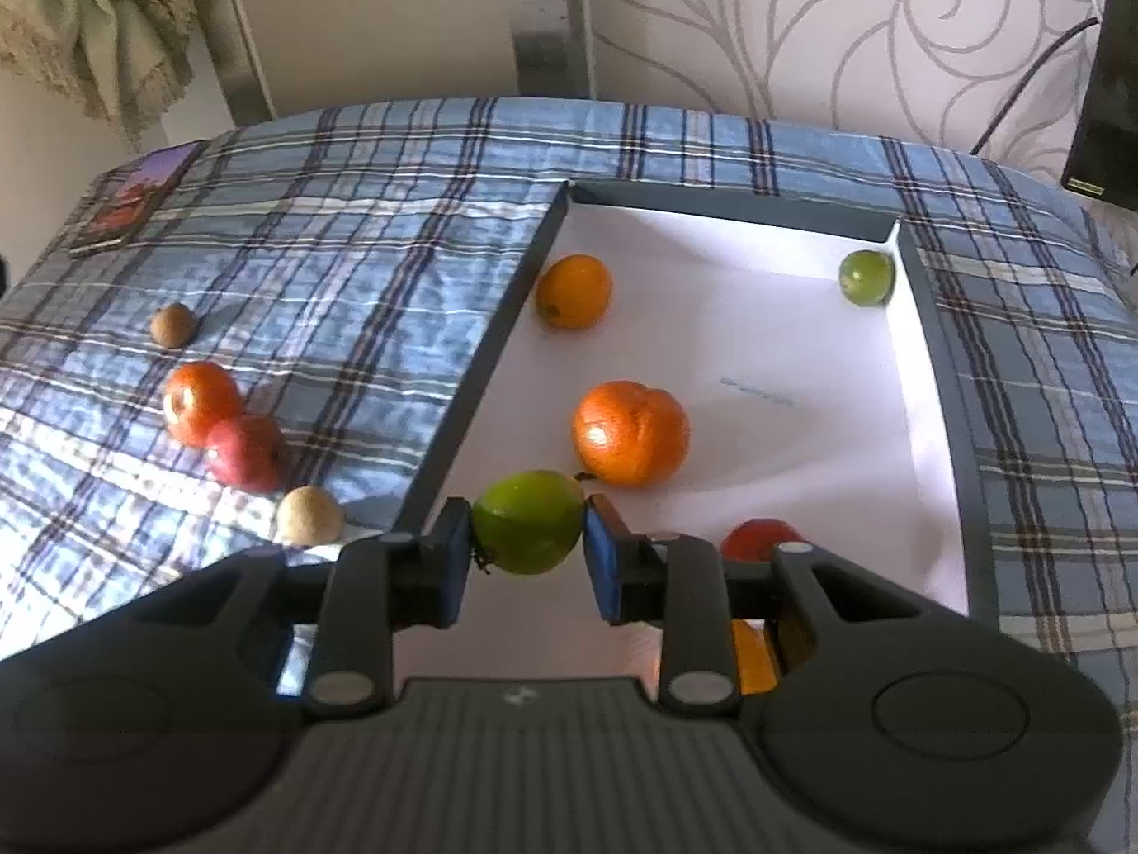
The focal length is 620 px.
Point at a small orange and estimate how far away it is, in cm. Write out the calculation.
Pixel: (573, 290)
Edge pixels: (570, 330), (576, 254)
Apparent size = √((576 − 570)² + (330 − 254)²) = 76 px
Actual size ≈ 3.3 cm
Depth = focal length × actual size / apparent size = 620 × 3.3 / 76 = 26.9 cm
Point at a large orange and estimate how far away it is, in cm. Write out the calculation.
Pixel: (631, 434)
Edge pixels: (571, 428), (688, 441)
Apparent size = √((688 − 571)² + (441 − 428)²) = 118 px
Actual size ≈ 3.9 cm
Depth = focal length × actual size / apparent size = 620 × 3.9 / 118 = 20.5 cm
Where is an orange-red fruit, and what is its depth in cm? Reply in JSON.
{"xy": [202, 401], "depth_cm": 23.5}
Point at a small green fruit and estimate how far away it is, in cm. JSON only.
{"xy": [866, 277], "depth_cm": 25.3}
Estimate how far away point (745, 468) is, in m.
0.212
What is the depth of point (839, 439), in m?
0.214
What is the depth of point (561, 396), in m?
0.246
